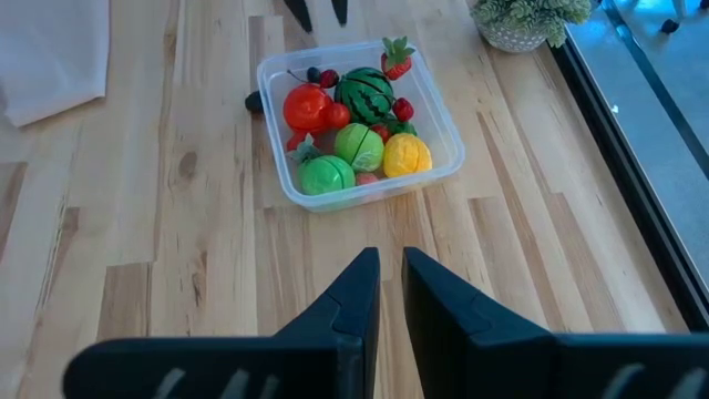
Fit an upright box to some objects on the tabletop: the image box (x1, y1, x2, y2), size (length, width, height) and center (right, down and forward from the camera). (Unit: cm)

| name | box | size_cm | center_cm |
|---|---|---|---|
| clear plastic container | [257, 41, 465, 212] | [18.0, 17.9, 7.4] | [0.0, -7.4, 38.9] |

